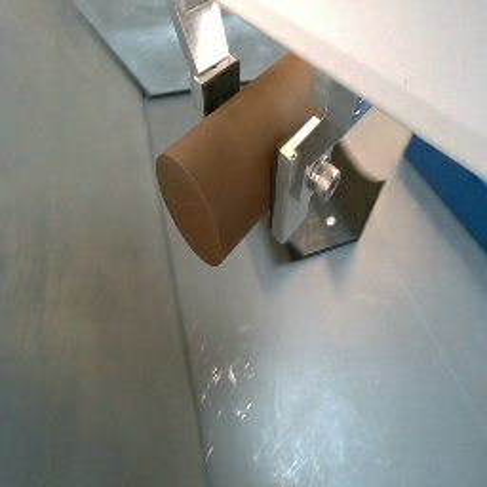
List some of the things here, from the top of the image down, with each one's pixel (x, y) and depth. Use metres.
- metal bracket: [198, 23]; 0.120 m
- metal plate: [141, 33]; 0.454 m
- blue object: [461, 191]; 0.373 m
- metal bracket: [326, 219]; 0.360 m
- metal plate: [362, 364]; 0.288 m

